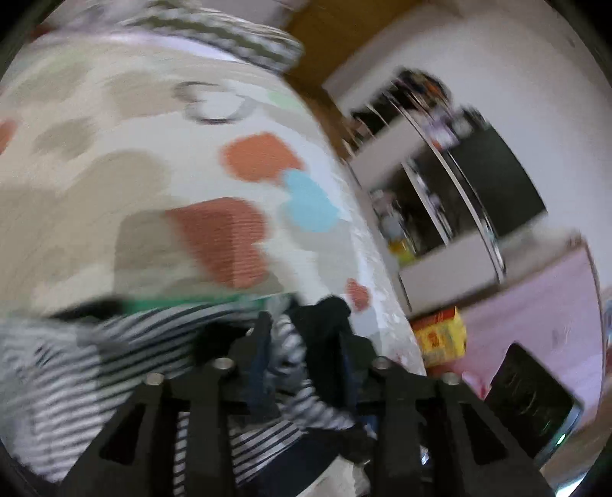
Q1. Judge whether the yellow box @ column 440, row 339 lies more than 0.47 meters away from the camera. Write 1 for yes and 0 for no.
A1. 1

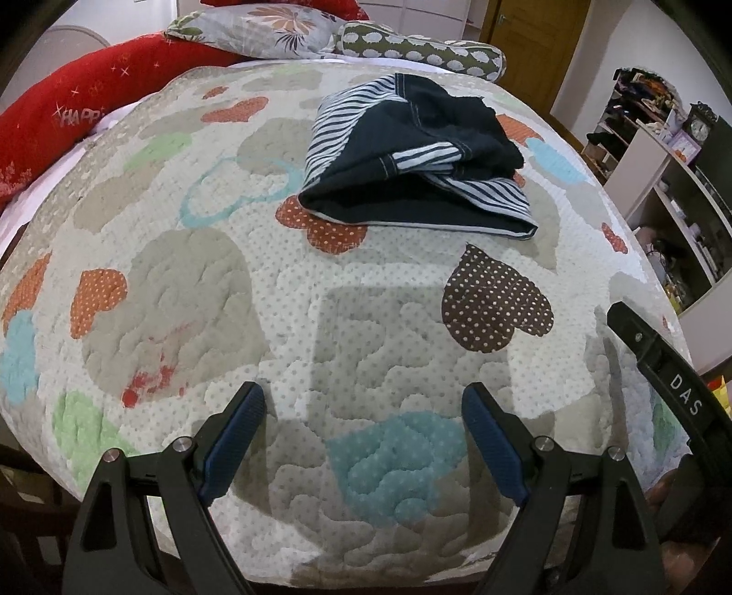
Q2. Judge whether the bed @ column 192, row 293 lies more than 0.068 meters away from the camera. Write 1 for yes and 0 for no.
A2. 1

